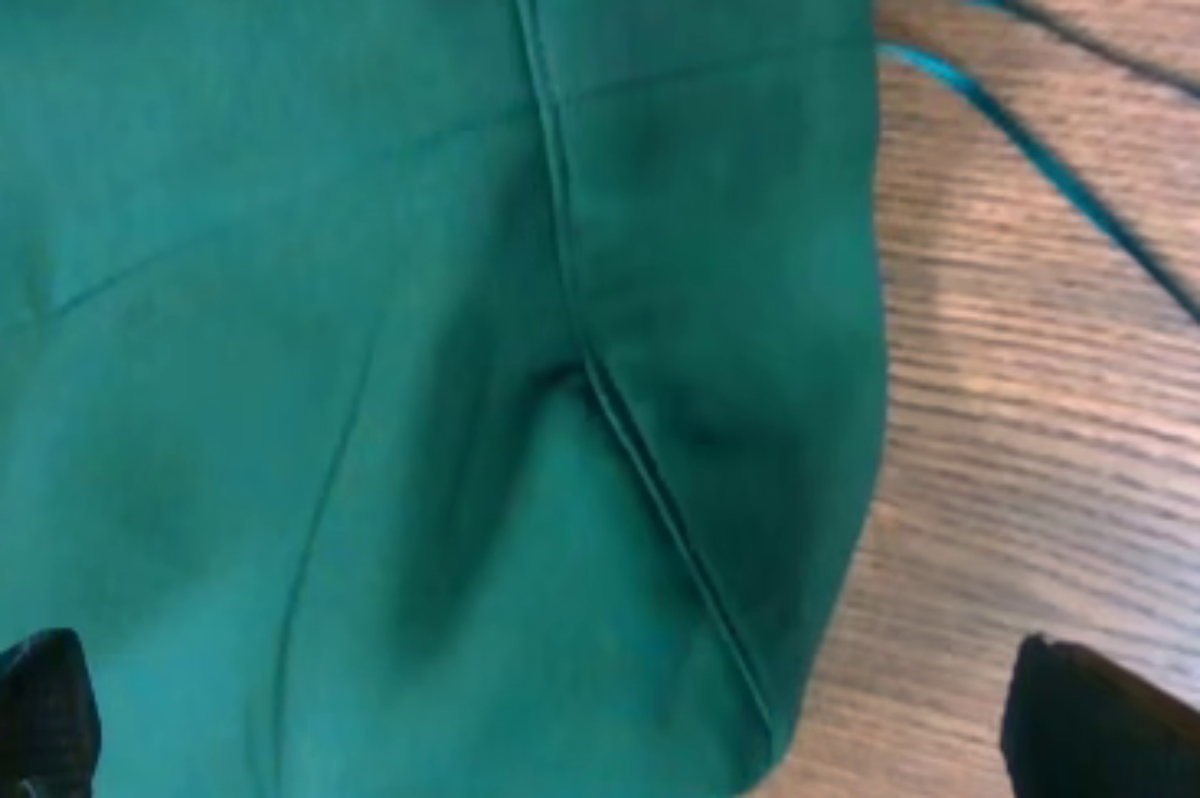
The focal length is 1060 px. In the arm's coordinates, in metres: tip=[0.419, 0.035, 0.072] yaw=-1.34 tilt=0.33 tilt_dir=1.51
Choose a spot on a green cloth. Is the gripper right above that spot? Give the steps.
Green cloth: pixel (210, 148)
Going straight down, the gripper lands at: (709, 417)
Error right in the picture ≈ -0.089 m
Error up in the picture ≈ 0.029 m
Picture right, in the arm's axes = (cos(yaw), sin(yaw)) = (cos(-1.34), sin(-1.34)) = (0.229, -0.973)
Picture up, in the arm's axes = (-sin(yaw), cos(yaw)) = (0.973, 0.229)
Move = error right × picture right + error up × picture up = -0.089 × (0.229, -0.973) + 0.029 × (0.973, 0.229) = (0.008, 0.093) m
New position = tip + move = (0.419, 0.035) + (0.008, 0.093) = (0.427, 0.128) m
Distance to move = √(0.008² + 0.093²) = 0.093 m
Lined up (within 0.02 m)? 0.093 ≥ 0.02, so no
